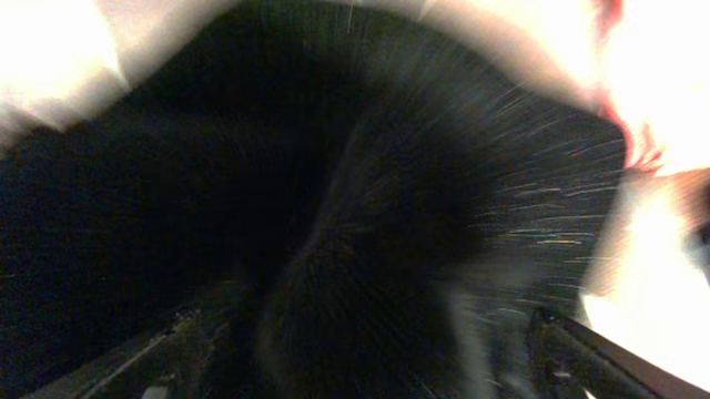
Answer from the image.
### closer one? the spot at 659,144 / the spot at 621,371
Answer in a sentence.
Of the spot at 659,144 and the spot at 621,371, the one in front from the camera's view is the spot at 621,371.

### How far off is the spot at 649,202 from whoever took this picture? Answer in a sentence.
Looking through the camera, the spot at 649,202 is about 307 mm away.

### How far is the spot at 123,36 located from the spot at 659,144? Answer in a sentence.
Measured point to point, the spot at 123,36 and the spot at 659,144 are 396 mm apart.

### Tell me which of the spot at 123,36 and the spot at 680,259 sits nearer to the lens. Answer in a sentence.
Of the spot at 123,36 and the spot at 680,259, the shallower in depth is the spot at 123,36.

